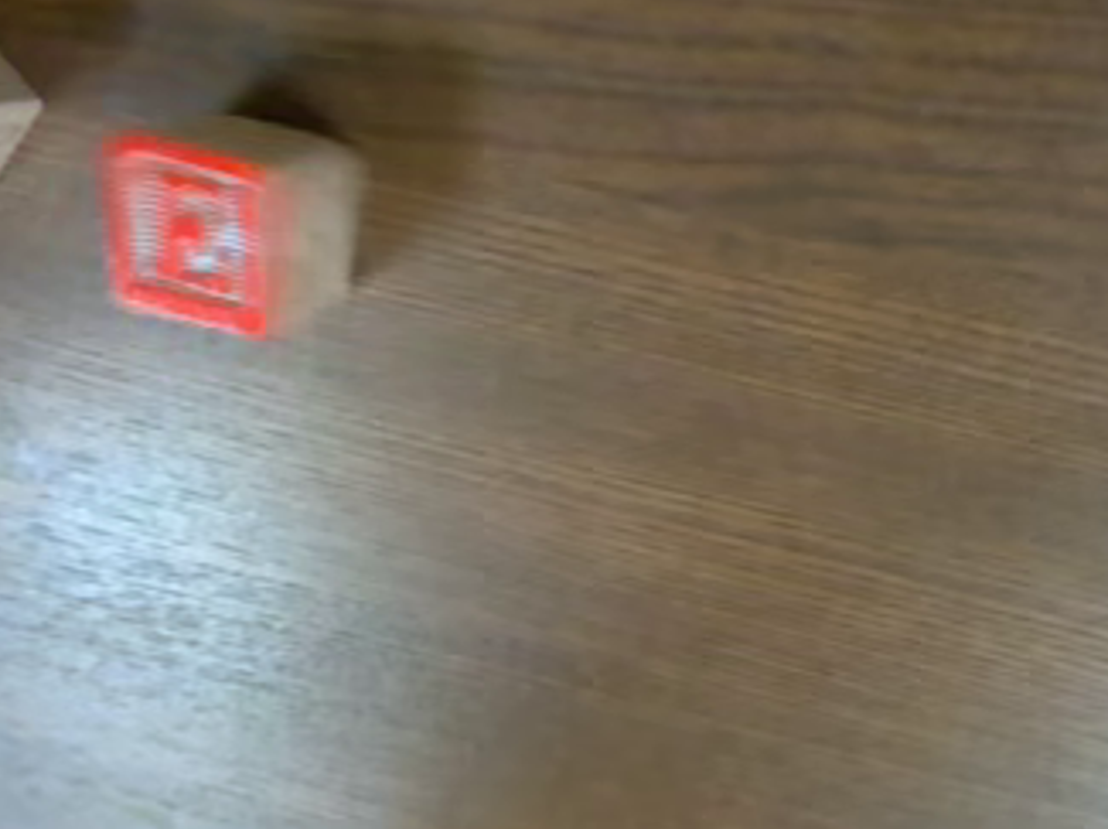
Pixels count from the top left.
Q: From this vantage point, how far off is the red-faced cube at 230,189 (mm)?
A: 190
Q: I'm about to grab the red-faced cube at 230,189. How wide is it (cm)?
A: 4.2
